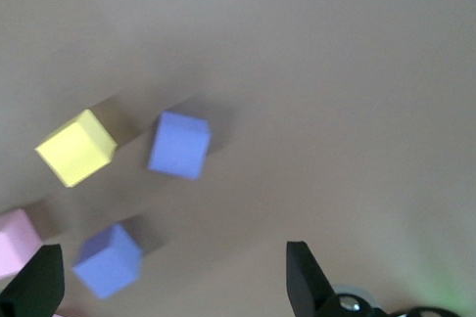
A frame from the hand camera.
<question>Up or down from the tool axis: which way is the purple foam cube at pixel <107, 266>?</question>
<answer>Shift down.</answer>
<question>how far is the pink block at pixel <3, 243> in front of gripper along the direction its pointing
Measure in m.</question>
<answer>I'd say 0.297m.</answer>
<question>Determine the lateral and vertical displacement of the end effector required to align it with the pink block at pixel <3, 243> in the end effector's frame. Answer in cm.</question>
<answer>Shift 23.4cm left and 14.0cm down.</answer>
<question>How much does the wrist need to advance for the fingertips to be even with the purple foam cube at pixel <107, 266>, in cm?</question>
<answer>31.1cm from the fingertips.</answer>
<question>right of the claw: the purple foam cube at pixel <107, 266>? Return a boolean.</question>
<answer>False</answer>
